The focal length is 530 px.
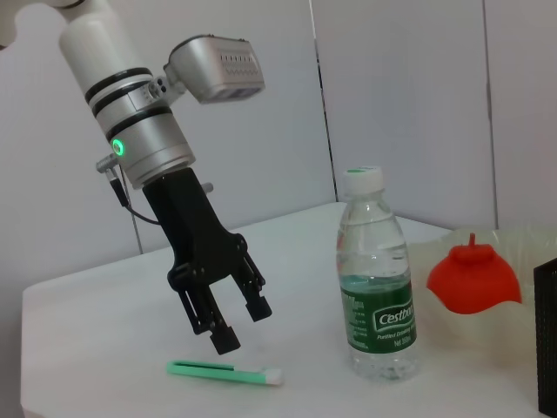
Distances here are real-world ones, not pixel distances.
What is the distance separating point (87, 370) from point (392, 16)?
25.11 inches

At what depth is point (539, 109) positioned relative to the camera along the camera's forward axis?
62.7 cm

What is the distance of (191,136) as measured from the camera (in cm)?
94.2

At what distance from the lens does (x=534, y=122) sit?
2.093 feet

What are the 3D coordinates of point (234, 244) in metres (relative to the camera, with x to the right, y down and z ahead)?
(-0.043, 0.029, 0.453)

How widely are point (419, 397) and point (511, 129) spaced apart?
39.8cm

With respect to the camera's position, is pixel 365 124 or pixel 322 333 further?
pixel 365 124

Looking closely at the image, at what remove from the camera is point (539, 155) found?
0.644m

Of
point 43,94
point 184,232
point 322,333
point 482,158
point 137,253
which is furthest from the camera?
point 137,253

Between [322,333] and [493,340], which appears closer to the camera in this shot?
[493,340]

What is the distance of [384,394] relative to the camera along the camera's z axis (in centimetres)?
42.7

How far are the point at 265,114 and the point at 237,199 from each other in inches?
6.66

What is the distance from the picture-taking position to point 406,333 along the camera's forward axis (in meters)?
0.433

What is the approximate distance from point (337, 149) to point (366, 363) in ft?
2.107

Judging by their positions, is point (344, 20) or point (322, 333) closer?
point (322, 333)

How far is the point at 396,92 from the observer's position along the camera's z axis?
83.9cm

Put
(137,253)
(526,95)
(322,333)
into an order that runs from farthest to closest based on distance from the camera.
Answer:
(137,253) → (526,95) → (322,333)

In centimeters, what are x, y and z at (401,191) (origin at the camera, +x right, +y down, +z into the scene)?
(19.9, -3.3, 89.6)

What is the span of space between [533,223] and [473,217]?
0.099 m

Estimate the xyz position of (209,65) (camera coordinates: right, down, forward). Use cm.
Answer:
(-5.5, -10.7, 39.0)

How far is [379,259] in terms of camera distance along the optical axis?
1.363 feet

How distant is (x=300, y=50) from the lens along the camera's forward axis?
0.986 m

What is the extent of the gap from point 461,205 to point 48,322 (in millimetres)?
595
